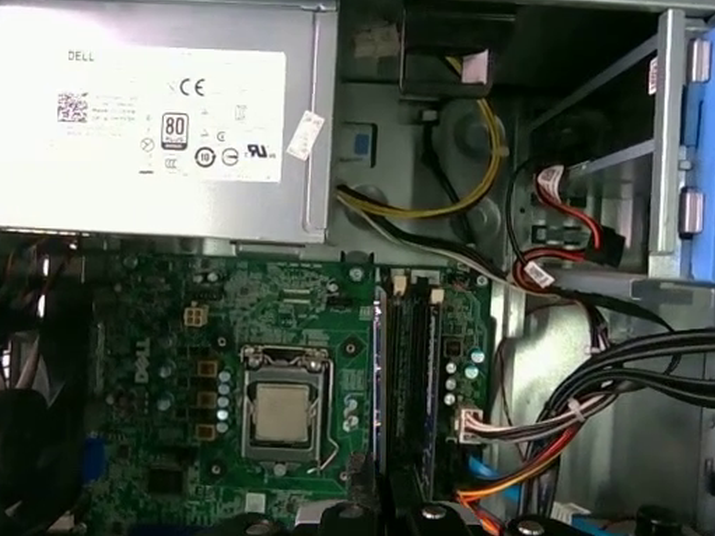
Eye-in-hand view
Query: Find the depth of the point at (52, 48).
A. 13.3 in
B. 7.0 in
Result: B
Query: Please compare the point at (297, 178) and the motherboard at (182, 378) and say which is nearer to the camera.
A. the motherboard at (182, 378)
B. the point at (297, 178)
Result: B
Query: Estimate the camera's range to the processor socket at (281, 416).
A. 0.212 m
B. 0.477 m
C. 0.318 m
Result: C
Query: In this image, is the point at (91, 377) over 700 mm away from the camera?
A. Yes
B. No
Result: B
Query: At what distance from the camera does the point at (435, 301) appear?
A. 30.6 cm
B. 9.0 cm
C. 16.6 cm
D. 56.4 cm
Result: A
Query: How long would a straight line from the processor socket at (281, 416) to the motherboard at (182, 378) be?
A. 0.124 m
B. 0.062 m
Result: B
